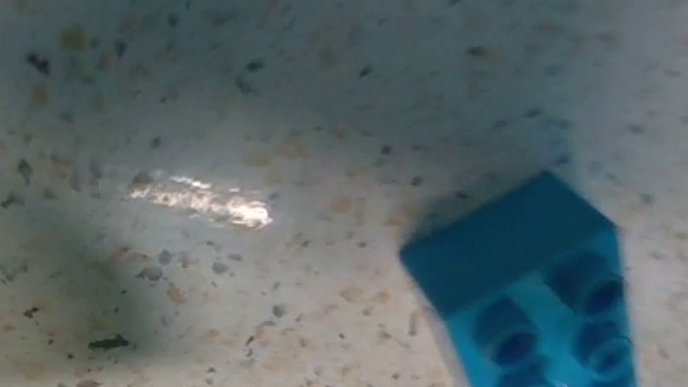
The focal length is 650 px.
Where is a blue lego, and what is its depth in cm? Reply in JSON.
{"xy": [521, 280], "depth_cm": 9.9}
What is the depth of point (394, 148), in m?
0.10
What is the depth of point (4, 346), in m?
0.10
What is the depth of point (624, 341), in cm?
11.3
